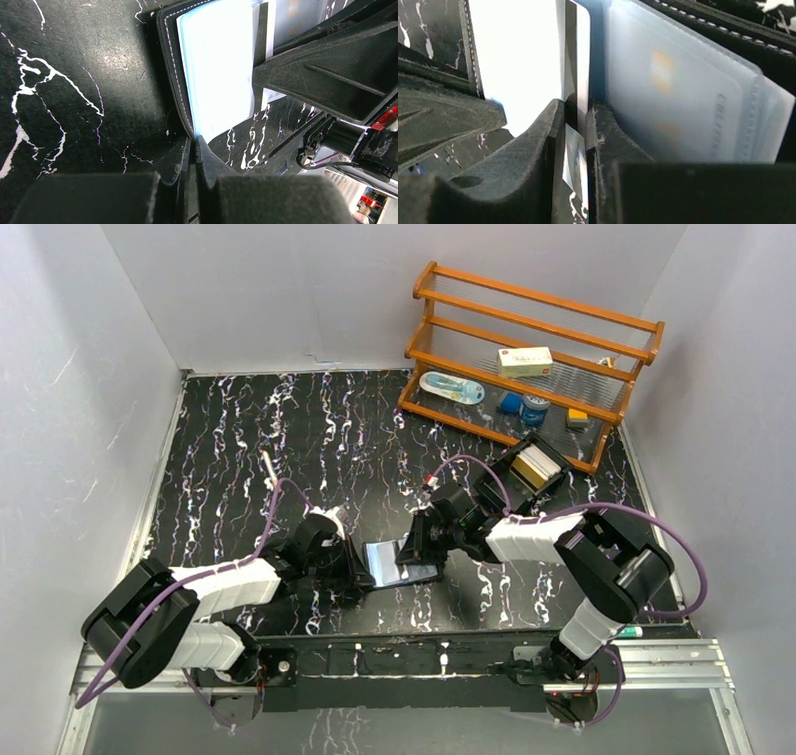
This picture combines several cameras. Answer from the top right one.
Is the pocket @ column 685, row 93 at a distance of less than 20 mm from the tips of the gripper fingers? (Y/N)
N
